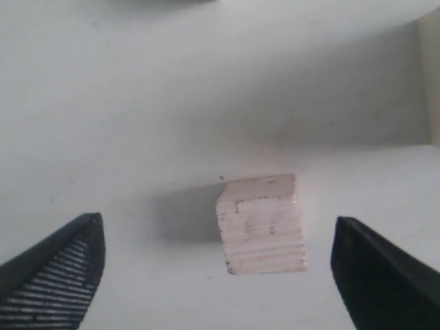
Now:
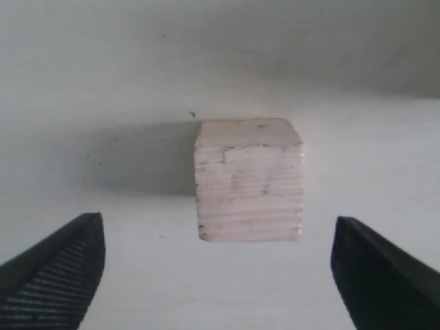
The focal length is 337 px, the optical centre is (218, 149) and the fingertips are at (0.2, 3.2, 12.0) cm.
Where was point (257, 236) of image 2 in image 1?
[272, 268]
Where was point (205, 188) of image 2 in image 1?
[227, 233]
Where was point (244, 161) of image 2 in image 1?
[252, 210]
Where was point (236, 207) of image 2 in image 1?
[252, 245]
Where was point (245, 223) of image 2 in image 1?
[261, 258]
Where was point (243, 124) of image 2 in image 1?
[257, 181]
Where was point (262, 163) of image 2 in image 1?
[265, 211]
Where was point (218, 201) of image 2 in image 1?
[238, 241]
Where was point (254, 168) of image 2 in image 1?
[260, 214]
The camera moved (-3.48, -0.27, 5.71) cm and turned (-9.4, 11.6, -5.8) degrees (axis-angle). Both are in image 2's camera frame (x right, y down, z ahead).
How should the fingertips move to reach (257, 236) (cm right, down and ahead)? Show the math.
Match in image 1: (272, 268)
Lens distortion: small
Corrected for the turn = (272, 268) rotated by (9.4, -11.6, 5.8) degrees = (194, 209)
Parallax in x = 194 - 257 = -63 px
Pixels from centre = 194 - 218 = -24 px
Depth = (focal length × move right - pixels from centre × move ahead) / parallax = (337 × (-3.48) - (-24) × 5.71) / (-63) = (-1172.76 - (-137.04)) / (-63) = -1035.72 / (-63) = 16.4 cm
Right of the camera = (x - centre x) × depth / focal length = (257 - 218) × 16.4 / 337 = 1.9 cm
Down from the camera = (y - centre y) × depth / focal length = (236 - 149) × 16.4 / 337 = 4.2 cm
Offset = (right, down, depth) - fingertips = (1.9, 4.2, 16.4) - (0.2, 3.2, 12.0) = (1.7, 1.0, 4.4) cm
Between the fingers? no
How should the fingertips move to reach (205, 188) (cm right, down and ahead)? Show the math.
Match in image 1: (227, 233)
Lens distortion: small
Corrected for the turn = (227, 233) rotated by (9.4, -11.6, 5.8) degrees = (153, 174)
Parallax in x = 153 - 205 = -52 px
Pixels from centre = 153 - 218 = -65 px
Depth = (focal length × move right - pixels from centre × move ahead) / parallax = (337 × (-3.48) - (-65) × 5.71) / (-52) = (-1172.76 - (-371.15)) / (-52) = -801.61 / (-52) = 15.4 cm
Right of the camera = (x - centre x) × depth / focal length = (205 - 218) × 15.4 / 337 = -0.6 cm
Down from the camera = (y - centre y) × depth / focal length = (188 - 149) × 15.4 / 337 = 1.8 cm
Offset = (right, down, depth) - fingertips = (-0.6, 1.8, 15.4) - (0.2, 3.2, 12.0) = (-0.8, -1.4, 3.4) cm
Between the fingers? no
